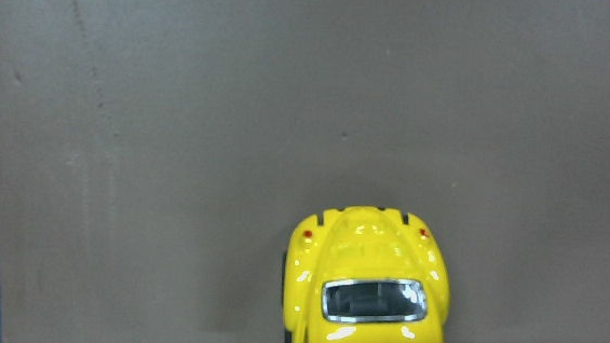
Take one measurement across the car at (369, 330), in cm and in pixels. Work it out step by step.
Physical size: about 4.2 cm
Edges: (286, 330), (442, 330)
Size in the image = 442 - 286 = 156 px
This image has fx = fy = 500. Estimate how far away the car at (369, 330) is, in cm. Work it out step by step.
Depth = focal length * physical size / size in the image = 500 * 4.2 / 156 = 13.5 cm
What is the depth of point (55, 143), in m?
0.155
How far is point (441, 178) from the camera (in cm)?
15.6
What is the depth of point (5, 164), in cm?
15.5
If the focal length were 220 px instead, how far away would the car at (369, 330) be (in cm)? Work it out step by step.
Depth = focal length * physical size / size in the image = 220 * 4.2 / 156 = 5.9 cm
